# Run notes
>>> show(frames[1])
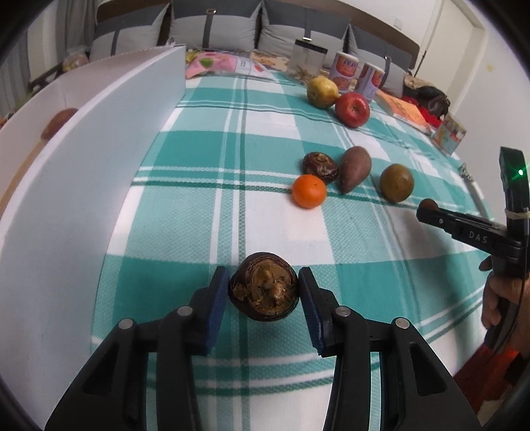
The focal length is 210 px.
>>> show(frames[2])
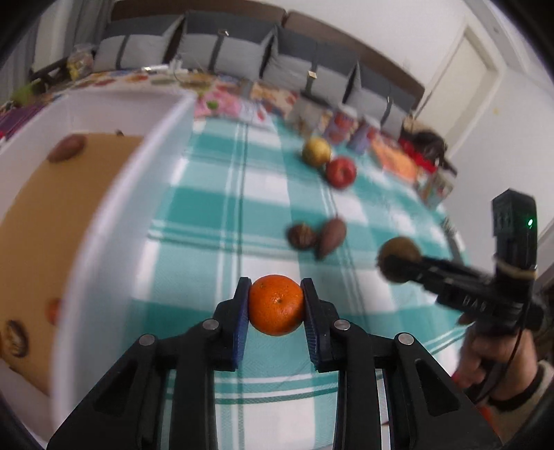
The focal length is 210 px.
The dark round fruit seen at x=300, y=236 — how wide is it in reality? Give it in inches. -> 1.6 in
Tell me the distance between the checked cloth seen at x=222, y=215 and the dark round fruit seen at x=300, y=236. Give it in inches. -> 4.4 in
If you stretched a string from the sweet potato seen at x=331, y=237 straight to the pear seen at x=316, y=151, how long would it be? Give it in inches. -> 8.0 in
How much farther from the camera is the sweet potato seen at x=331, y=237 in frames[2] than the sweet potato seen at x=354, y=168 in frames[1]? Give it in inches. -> 3.4 in
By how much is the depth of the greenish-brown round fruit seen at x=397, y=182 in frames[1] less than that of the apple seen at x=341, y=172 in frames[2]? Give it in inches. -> 7.7 in
